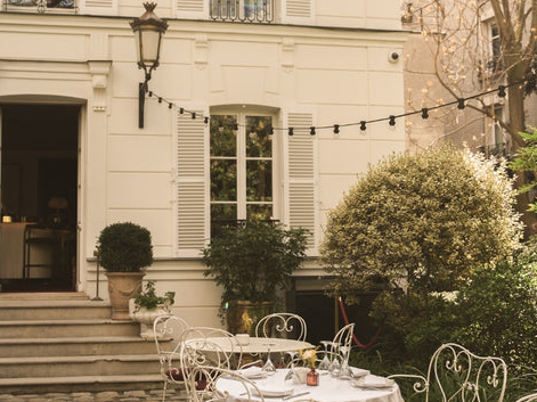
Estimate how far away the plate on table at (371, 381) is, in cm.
442.8
